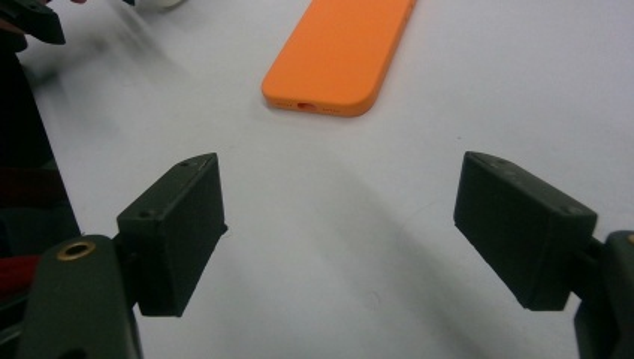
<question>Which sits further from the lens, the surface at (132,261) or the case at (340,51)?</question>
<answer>the case at (340,51)</answer>
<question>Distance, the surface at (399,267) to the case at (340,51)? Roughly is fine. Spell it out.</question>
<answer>one hundred thirty-six millimetres</answer>
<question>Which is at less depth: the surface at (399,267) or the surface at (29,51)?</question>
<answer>the surface at (399,267)</answer>
